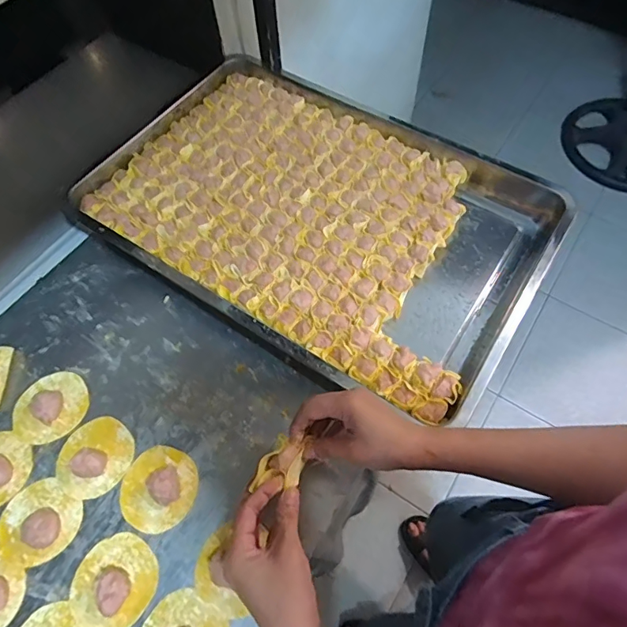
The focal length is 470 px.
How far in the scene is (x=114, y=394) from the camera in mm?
548

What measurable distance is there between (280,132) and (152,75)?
0.346m

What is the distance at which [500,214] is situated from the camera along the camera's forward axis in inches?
25.35

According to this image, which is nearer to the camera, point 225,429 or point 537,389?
point 225,429

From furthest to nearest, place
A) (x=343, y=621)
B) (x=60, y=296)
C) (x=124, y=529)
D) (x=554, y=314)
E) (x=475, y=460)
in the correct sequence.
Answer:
(x=554, y=314)
(x=343, y=621)
(x=60, y=296)
(x=124, y=529)
(x=475, y=460)

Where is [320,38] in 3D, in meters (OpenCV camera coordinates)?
(0.021, -0.775, 1.303)

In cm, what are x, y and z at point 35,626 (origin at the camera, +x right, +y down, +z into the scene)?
(-25.6, 28.8, 44.4)

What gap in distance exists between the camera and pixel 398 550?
3.847 feet

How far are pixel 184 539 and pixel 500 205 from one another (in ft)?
1.841

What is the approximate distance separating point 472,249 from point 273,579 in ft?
1.503

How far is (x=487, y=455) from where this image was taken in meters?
0.377

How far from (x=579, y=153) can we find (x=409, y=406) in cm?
159.3

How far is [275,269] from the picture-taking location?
583 millimetres

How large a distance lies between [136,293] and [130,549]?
297 mm

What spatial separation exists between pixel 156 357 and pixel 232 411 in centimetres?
11.7

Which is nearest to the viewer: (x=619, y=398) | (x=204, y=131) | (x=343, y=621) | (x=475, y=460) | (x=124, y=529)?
(x=475, y=460)

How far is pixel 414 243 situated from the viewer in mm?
591

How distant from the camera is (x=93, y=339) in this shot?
58.2 centimetres

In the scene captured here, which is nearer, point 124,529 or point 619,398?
point 124,529

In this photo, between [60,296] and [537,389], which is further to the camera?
[537,389]

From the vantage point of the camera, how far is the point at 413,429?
40.9cm

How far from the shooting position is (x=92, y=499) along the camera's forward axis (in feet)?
1.627

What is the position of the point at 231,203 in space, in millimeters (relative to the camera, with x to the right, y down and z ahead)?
(-111, -149, 633)
